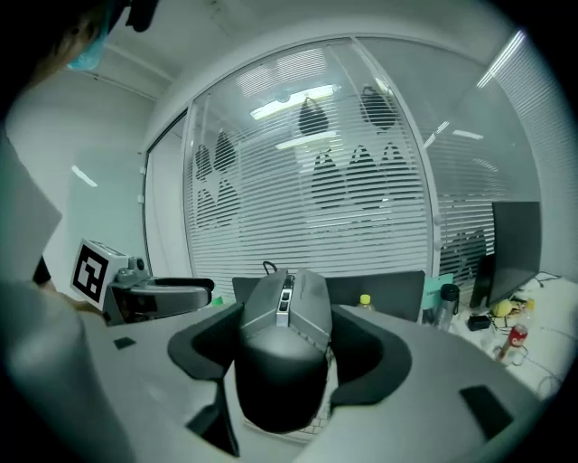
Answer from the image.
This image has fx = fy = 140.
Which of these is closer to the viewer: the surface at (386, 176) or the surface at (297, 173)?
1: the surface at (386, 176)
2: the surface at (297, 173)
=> 1: the surface at (386, 176)
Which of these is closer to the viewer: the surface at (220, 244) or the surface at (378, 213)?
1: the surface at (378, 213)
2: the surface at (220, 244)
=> 1: the surface at (378, 213)
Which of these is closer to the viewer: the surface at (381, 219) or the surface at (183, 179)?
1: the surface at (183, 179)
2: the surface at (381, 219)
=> 2: the surface at (381, 219)
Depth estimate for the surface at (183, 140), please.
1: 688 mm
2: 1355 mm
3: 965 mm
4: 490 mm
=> 1: 688 mm
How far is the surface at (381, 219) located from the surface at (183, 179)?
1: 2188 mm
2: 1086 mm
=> 2: 1086 mm
